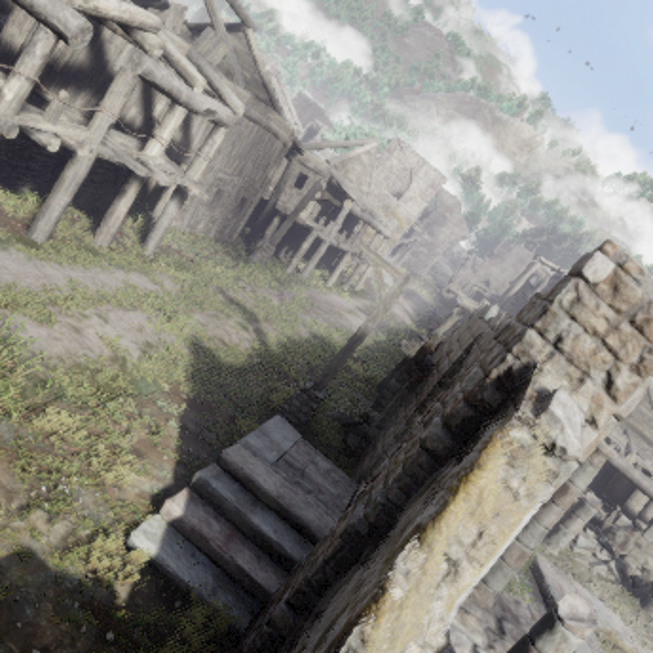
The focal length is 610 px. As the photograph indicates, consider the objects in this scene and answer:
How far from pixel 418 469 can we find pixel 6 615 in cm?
469

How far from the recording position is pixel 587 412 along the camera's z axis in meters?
6.35

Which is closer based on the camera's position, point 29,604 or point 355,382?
point 29,604

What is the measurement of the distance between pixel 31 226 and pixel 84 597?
9669 mm

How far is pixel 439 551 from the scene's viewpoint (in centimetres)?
547

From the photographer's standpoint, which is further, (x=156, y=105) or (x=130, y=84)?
(x=156, y=105)

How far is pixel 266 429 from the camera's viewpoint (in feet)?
41.3

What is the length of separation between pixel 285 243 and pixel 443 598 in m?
30.5

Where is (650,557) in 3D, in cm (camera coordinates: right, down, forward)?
(1121, 793, 2008)

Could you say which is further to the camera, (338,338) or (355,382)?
(338,338)

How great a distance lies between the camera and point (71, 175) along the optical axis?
46.9ft

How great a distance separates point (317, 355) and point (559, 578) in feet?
33.0

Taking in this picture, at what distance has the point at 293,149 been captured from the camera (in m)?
29.7

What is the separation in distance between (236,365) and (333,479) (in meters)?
4.59

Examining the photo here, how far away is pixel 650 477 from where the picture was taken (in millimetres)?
22327

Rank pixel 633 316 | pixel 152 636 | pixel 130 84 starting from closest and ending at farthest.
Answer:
pixel 633 316
pixel 152 636
pixel 130 84

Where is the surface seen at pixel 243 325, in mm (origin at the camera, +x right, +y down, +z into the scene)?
(-2447, -59, 19038)

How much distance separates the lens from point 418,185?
2100 inches

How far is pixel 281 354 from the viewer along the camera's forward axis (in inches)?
755

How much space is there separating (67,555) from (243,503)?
2.94m

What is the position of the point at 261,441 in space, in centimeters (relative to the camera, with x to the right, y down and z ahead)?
(-121, 221, 1200)

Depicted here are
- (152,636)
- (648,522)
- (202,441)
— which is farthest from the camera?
(648,522)

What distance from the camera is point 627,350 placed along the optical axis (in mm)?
6192
